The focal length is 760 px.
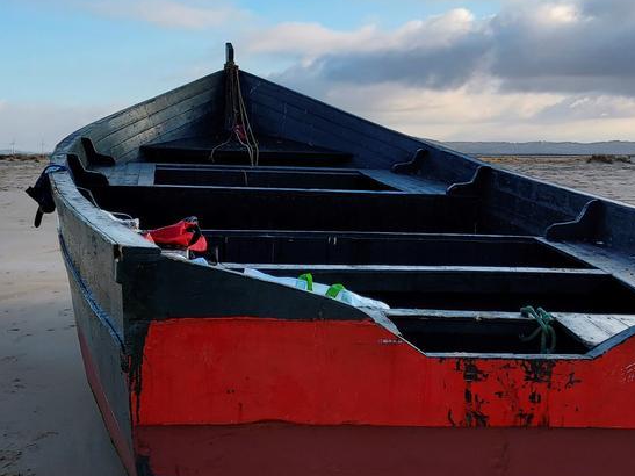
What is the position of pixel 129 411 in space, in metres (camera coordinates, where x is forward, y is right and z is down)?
(1.87, -0.47, 0.43)

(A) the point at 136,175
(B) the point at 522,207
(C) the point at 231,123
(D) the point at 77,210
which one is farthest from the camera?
(C) the point at 231,123

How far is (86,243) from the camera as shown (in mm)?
2419

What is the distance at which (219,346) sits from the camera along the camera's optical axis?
1.84 metres

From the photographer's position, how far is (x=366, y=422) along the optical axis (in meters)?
1.89

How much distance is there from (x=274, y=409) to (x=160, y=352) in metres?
0.31

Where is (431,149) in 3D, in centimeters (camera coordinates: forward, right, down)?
(603, 90, -71)

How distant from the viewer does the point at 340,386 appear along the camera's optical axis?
1878 millimetres

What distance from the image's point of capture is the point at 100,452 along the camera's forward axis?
329 cm

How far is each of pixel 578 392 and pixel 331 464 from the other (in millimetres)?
635

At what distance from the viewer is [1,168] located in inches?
1055

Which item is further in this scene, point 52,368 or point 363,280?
point 52,368

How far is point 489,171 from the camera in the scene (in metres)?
4.88

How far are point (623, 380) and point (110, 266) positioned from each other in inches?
52.0

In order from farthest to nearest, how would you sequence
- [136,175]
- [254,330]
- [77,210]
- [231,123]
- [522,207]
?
[231,123] → [136,175] → [522,207] → [77,210] → [254,330]

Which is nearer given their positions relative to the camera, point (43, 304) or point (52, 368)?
point (52, 368)

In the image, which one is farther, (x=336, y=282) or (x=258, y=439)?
(x=336, y=282)

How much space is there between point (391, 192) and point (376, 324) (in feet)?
9.91

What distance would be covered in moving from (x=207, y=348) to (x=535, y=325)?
3.44 feet

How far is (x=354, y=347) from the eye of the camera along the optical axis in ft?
6.13

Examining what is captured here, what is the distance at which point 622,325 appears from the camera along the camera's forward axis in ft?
7.72

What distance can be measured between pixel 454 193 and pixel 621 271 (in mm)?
1822

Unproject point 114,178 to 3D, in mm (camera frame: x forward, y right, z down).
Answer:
(5149, -1403, -414)
